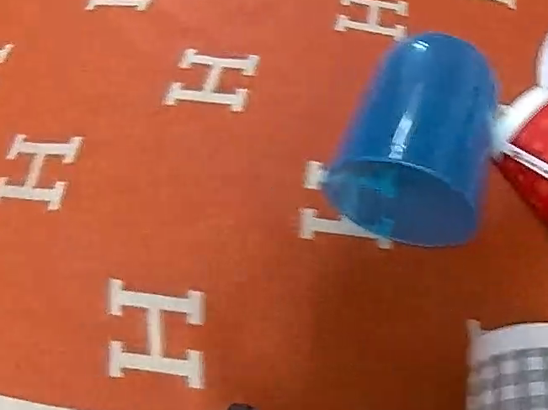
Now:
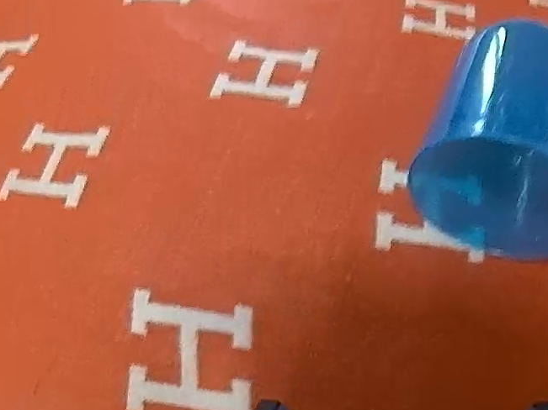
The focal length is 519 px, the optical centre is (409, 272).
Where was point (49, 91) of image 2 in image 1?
[26, 101]
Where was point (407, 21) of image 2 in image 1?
[342, 20]
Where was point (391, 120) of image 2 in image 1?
[320, 122]
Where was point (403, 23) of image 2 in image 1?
[339, 22]
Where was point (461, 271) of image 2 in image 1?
[372, 256]
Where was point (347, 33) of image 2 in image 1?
[286, 36]
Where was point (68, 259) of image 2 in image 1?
[55, 255]
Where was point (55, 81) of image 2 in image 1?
[30, 90]
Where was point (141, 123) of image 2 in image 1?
[108, 132]
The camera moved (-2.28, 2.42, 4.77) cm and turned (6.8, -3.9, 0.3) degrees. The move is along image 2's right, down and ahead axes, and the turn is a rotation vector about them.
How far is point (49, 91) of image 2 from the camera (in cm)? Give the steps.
In image 1: (26, 101)
Lens distortion: too large to triangulate
Estimated depth ≈ 21.5 cm
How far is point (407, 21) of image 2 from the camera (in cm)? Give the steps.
In image 1: (342, 20)
Lens distortion: too large to triangulate
Estimated depth ≈ 29.4 cm
